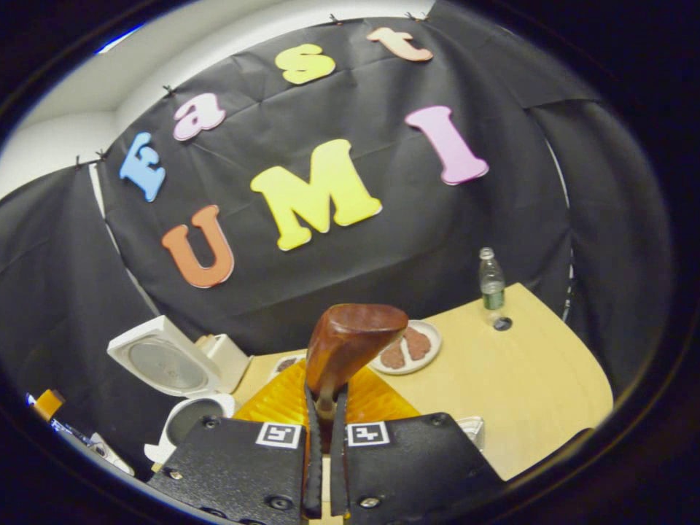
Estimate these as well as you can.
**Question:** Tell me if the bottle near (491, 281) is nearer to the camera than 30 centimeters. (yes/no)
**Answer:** no

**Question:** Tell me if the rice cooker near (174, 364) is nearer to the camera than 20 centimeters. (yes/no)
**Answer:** no

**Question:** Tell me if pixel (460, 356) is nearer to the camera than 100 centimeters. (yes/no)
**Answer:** yes

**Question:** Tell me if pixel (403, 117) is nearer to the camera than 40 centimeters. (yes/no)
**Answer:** no

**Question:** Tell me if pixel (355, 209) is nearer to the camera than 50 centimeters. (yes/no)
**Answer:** no

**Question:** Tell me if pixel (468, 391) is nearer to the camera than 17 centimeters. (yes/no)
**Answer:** no

